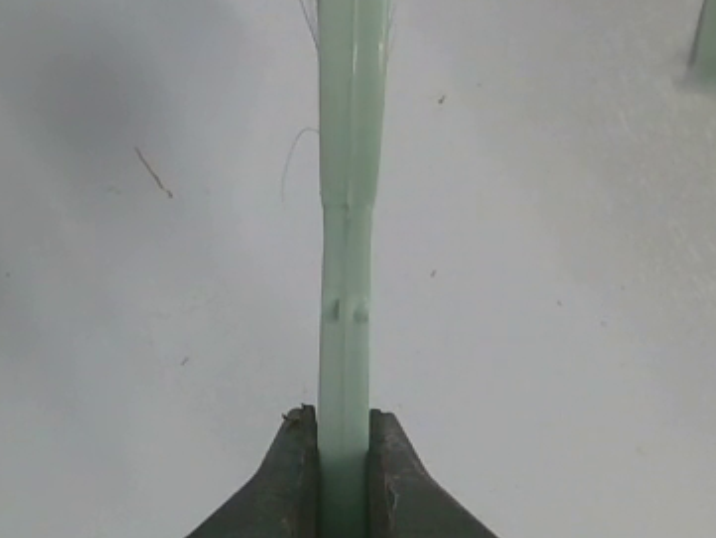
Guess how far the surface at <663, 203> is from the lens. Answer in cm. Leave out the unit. 32.8
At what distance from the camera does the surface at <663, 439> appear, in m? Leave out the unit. 0.340
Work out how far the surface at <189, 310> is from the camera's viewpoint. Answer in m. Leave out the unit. 0.329
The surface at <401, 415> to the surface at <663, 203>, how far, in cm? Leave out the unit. 14.4
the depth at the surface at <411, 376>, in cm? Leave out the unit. 33.4
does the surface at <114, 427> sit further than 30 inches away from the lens no
